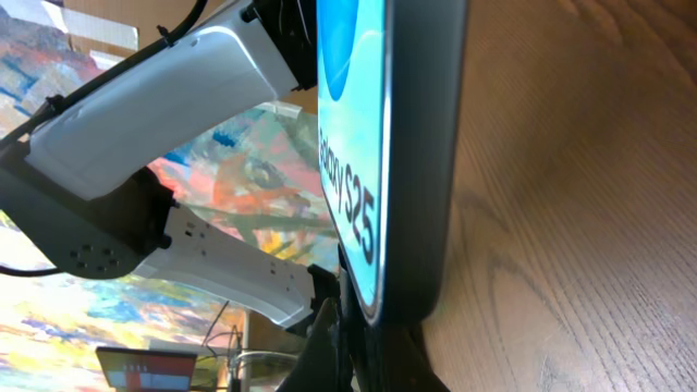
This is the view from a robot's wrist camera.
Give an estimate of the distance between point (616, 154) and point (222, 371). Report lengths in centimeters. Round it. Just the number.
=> 181
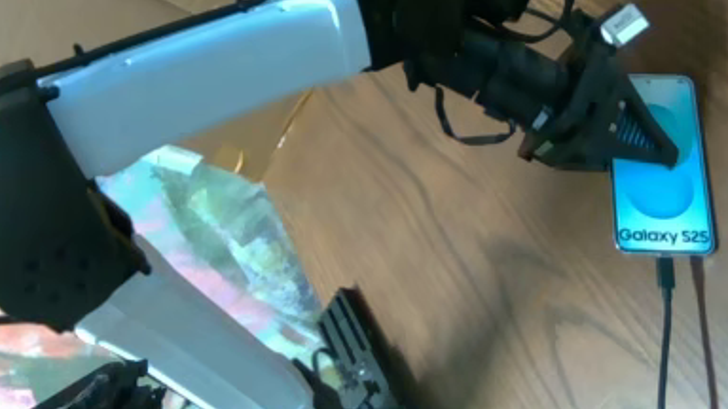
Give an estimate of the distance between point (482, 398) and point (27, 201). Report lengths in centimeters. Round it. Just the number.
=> 40
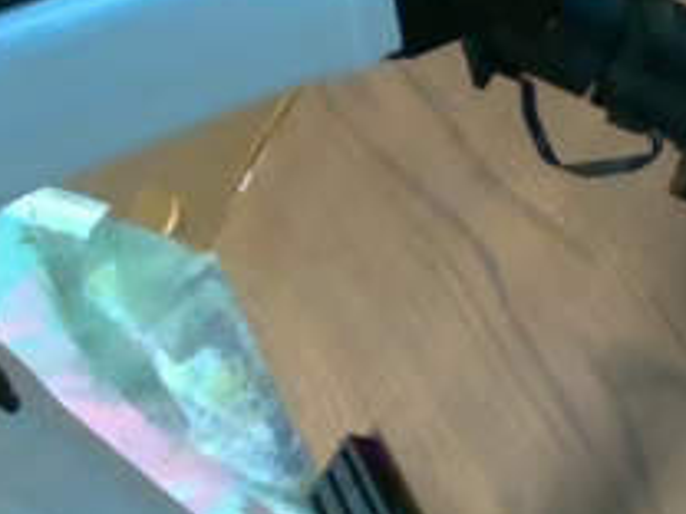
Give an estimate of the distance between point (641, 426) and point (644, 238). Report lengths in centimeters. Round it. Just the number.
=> 11
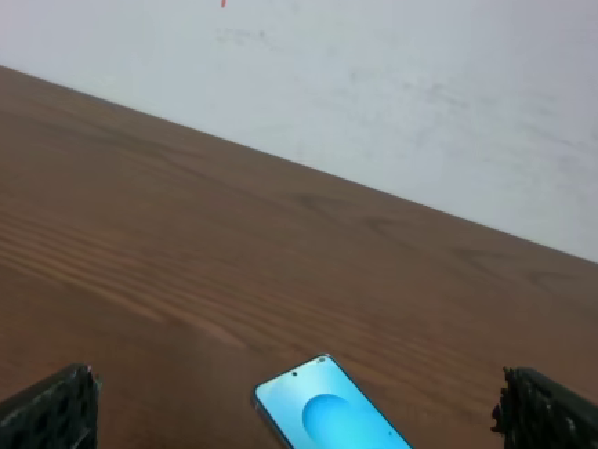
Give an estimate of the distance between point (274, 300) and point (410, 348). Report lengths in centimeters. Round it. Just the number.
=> 12
